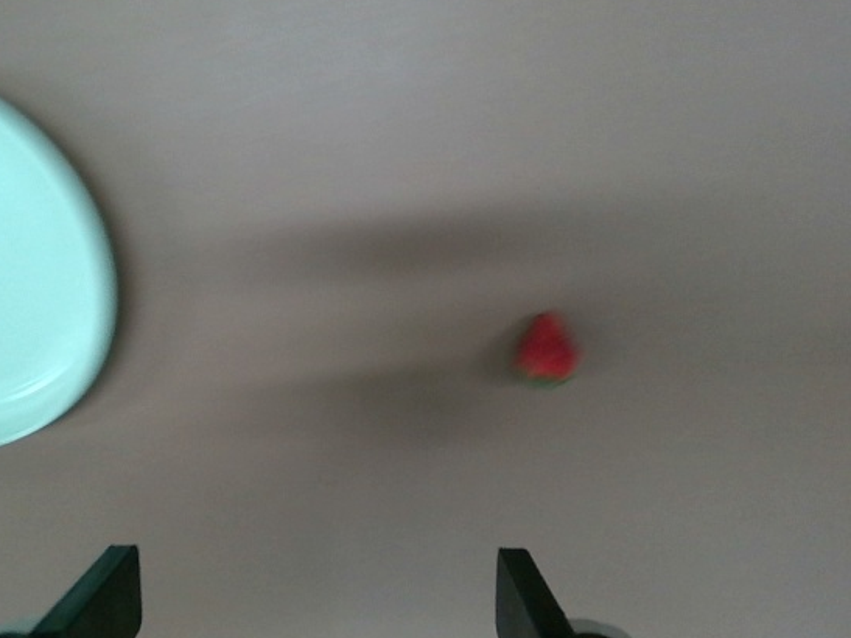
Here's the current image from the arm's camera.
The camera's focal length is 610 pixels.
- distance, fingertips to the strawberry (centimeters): 19
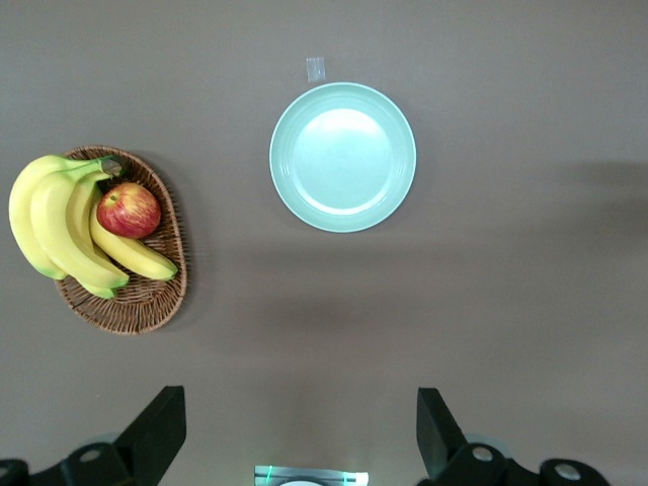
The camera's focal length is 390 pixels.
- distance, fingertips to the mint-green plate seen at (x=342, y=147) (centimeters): 43
